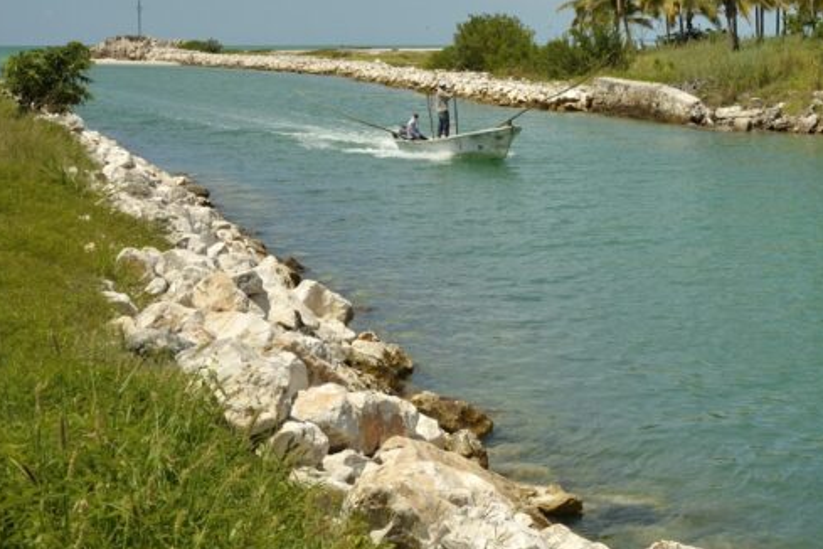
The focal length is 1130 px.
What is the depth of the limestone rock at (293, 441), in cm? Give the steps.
Endpoints: (264, 444), (329, 444)
True span ≈ 38.7 cm
Span in pixels = 329 − 264 = 65 px
Depth = focal length × true span ÷ span in pixels = 1130 × 38.7 ÷ 65 = 672.8 cm
